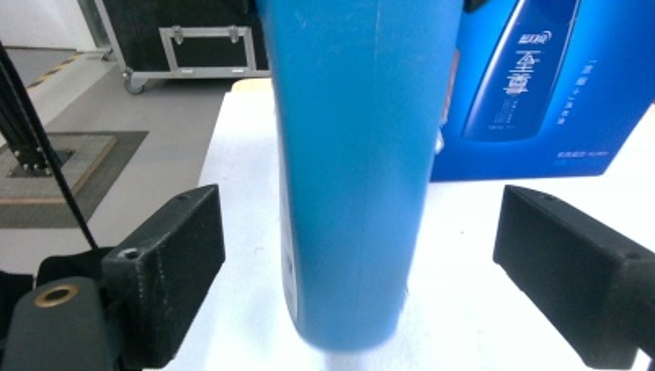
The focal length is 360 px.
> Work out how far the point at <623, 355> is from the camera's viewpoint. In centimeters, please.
6.9 centimeters
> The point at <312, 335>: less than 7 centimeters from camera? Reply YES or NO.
NO
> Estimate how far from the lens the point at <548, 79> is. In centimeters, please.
26.7 centimeters
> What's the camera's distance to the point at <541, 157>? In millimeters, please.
317 millimeters
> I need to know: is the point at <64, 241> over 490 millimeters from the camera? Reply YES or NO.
YES
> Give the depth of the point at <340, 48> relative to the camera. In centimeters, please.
6.7 centimeters
